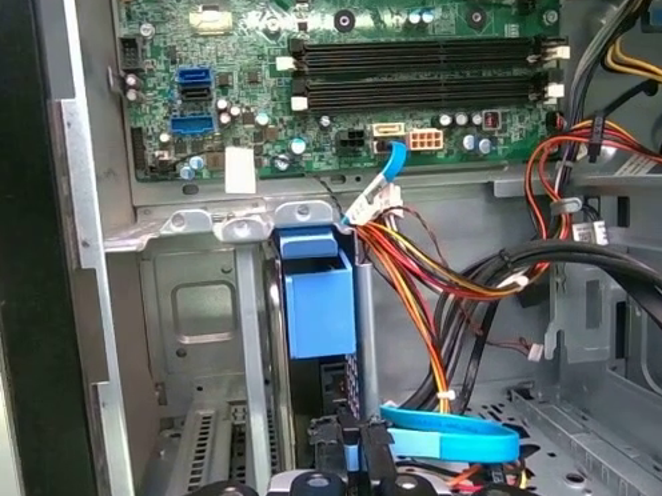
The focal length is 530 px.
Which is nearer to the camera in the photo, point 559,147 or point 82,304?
point 82,304

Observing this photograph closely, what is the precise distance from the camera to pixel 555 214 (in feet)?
0.993

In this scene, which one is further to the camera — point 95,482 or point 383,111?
point 383,111

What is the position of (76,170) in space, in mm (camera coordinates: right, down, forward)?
(-67, -21, 137)

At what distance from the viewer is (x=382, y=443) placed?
0.144 meters

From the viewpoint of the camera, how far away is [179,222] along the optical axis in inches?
6.05

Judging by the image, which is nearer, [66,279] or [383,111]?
[66,279]

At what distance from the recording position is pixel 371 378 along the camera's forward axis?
17.8cm

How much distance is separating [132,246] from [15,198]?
34 millimetres

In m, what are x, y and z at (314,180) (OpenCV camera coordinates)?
(-0.010, -0.039, 0.305)

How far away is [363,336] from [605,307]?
0.175m

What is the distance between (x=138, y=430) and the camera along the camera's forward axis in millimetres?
246

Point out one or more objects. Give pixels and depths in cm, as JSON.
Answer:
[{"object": "disk", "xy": [319, 307], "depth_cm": 16.2}]

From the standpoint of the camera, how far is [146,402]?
0.904 feet

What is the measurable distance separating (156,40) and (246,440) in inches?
8.69

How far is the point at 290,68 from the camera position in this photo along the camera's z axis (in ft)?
0.897

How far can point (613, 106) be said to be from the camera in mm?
327

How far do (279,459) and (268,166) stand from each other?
0.168 m
